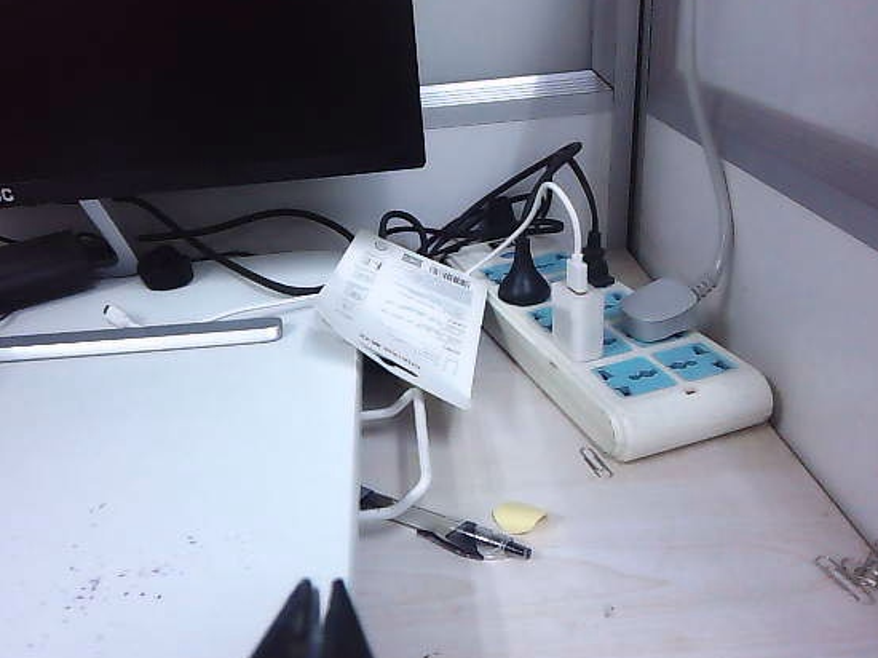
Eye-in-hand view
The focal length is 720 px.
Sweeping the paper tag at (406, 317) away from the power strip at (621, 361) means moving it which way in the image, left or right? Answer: left
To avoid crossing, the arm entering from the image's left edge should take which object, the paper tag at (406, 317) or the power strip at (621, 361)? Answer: the paper tag
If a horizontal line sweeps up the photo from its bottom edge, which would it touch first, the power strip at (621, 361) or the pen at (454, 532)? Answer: the pen
